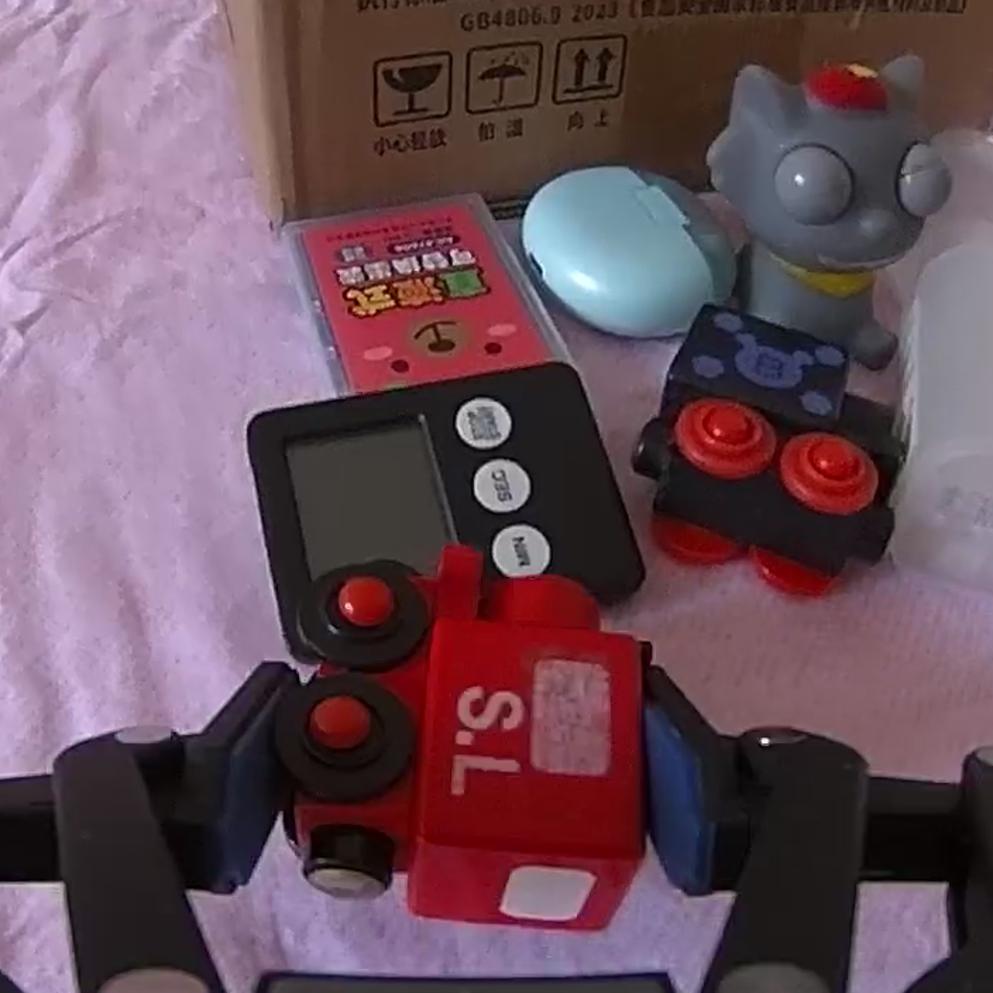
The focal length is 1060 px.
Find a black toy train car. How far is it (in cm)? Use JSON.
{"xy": [766, 445], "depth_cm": 19.4}
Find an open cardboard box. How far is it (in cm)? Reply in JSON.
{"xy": [618, 43], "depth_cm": 26.1}
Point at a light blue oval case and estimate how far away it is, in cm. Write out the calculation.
Location: (625, 254)
Endpoints: (520, 224), (734, 282)
Size in the image = √((734 − 520)² + (282 − 224)²) = 222 px
Real size ≈ 5.6 cm
Distance = focal length × real size / size in the image = 1060 × 5.6 / 222 = 26.7 cm
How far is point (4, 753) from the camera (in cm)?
17.1
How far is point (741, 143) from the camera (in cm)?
22.3
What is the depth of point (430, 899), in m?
0.126
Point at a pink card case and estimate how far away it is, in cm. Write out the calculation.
Location: (428, 303)
Endpoints: (320, 311), (512, 277)
Size in the image = √((512 − 320)² + (311 − 277)²) = 195 px
Real size ≈ 4.7 cm
Distance = focal length × real size / size in the image = 1060 × 4.7 / 195 = 25.5 cm
